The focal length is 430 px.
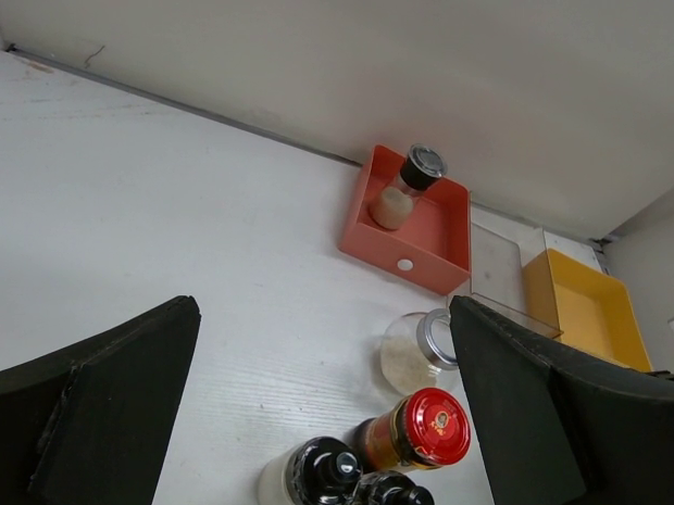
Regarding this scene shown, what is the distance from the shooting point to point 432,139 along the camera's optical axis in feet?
2.360

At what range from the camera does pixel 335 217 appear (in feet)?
2.109

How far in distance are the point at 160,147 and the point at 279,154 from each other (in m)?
0.176

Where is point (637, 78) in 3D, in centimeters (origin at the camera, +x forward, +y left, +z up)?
(63.1, -45.1, 26.1)

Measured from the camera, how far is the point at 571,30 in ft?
1.886

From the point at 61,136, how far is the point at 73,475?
572 millimetres

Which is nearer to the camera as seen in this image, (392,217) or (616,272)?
(392,217)

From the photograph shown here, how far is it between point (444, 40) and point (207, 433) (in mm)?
571

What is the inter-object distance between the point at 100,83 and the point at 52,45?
7.5cm

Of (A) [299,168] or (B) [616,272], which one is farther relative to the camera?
(B) [616,272]

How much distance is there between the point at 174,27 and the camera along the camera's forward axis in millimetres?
571

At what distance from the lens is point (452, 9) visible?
553 millimetres

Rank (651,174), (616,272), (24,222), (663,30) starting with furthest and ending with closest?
(616,272) → (651,174) → (663,30) → (24,222)

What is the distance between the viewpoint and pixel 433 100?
25.94 inches

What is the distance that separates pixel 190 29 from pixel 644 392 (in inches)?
25.63

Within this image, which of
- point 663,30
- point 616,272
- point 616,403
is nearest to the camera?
point 616,403

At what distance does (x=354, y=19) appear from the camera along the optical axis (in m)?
0.563

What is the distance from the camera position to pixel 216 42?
0.588m

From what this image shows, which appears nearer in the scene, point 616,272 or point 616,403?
point 616,403

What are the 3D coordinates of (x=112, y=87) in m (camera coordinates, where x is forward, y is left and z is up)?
(0.612, 0.323, 0.238)

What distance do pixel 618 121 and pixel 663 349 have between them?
1.438 feet

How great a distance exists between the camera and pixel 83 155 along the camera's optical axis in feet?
1.735

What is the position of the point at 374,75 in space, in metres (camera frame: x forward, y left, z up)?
(0.626, -0.055, 0.260)
